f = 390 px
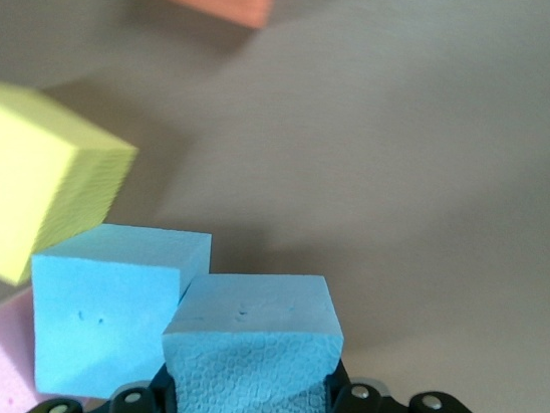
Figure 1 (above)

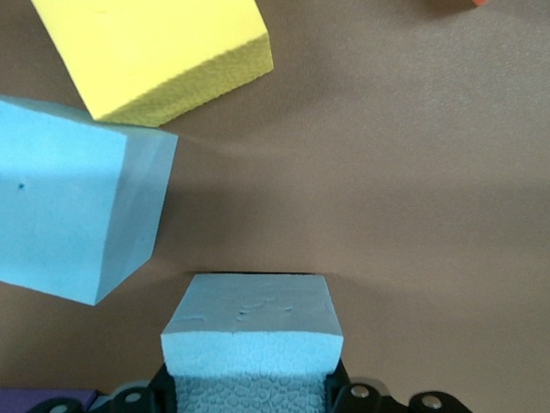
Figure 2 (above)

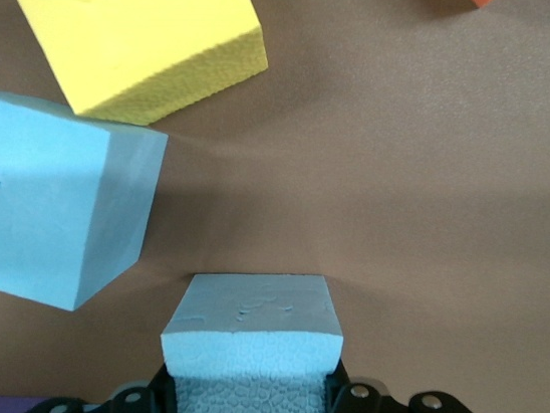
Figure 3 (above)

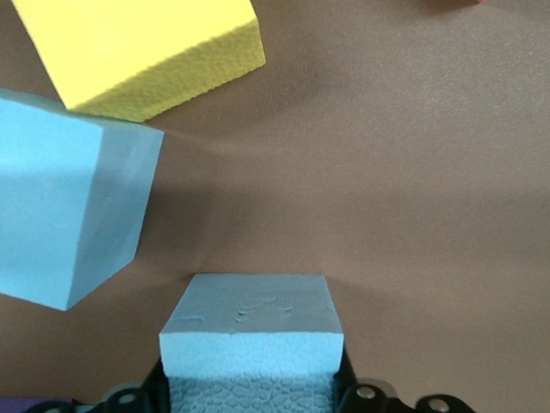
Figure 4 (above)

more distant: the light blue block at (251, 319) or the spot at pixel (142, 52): light blue block at (251, 319)
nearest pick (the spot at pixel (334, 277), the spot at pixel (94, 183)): spot at pixel (94, 183)
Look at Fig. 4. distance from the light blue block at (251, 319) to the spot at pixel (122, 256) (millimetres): 65
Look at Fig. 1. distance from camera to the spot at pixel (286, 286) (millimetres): 160
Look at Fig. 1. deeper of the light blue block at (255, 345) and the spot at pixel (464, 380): spot at pixel (464, 380)
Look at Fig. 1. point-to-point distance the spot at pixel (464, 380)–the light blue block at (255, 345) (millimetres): 157
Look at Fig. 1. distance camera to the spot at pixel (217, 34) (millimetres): 191
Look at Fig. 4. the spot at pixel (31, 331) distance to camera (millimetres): 186
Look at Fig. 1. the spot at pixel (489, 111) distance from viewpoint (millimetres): 190
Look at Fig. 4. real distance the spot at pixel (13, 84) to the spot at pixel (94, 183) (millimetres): 92
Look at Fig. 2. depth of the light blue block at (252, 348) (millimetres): 123
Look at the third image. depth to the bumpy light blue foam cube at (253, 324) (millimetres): 128
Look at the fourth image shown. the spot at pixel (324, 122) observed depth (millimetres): 167
